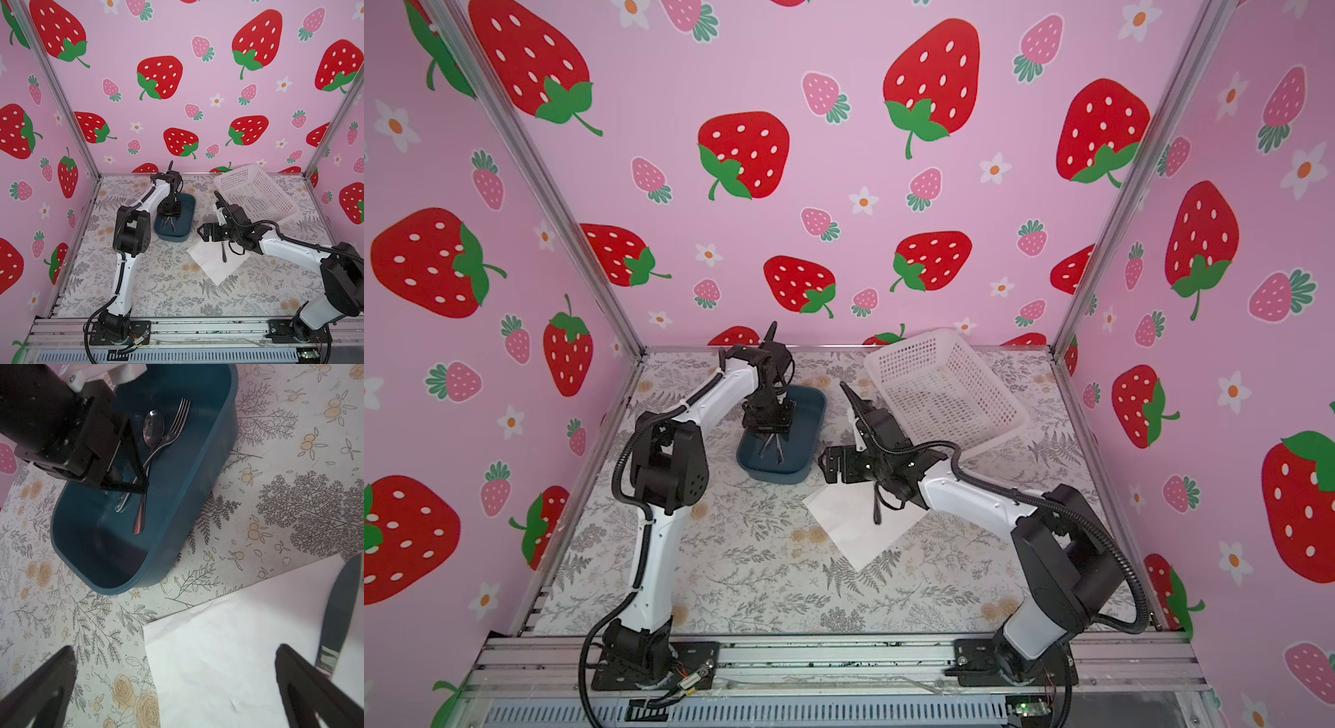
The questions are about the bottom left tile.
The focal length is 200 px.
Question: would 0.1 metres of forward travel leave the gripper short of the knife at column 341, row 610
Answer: nope

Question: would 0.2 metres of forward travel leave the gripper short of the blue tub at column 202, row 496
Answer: nope

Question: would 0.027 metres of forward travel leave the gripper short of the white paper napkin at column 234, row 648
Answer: yep

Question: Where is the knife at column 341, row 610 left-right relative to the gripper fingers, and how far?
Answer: right: 13.0 centimetres

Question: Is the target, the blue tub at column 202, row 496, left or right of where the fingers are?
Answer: right

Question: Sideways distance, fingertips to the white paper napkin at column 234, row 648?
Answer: right: 5.5 centimetres

